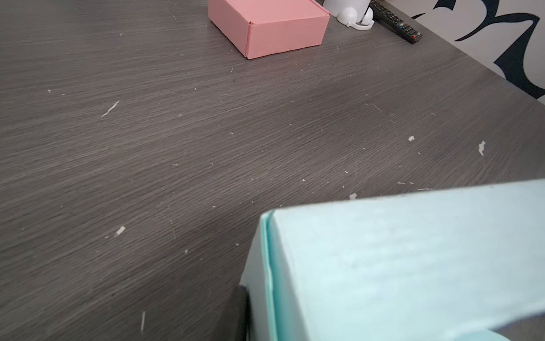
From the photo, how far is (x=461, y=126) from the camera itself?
1.108 ft

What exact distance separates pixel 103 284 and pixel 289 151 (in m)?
0.175

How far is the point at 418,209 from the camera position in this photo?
0.225 ft

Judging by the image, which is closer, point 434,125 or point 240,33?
point 240,33

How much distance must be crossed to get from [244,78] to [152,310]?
9.47 inches

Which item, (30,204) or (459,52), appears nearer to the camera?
(30,204)

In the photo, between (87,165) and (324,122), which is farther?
(324,122)

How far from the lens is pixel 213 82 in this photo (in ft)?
0.848

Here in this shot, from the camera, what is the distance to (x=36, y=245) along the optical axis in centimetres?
13.1

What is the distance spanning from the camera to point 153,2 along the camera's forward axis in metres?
0.328

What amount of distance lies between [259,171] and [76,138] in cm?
15.5

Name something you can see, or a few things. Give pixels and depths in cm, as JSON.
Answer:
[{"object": "raised wall", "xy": [403, 257], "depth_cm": 5.9}]

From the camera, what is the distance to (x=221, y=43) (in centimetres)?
31.1

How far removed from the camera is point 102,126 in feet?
0.620

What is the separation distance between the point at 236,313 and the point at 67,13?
0.382 metres

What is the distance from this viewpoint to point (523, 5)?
478 mm

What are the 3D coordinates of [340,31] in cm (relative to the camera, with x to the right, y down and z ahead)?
(12.7, -24.5, 43.0)

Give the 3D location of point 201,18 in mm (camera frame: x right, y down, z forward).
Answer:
(-108, -216, 336)
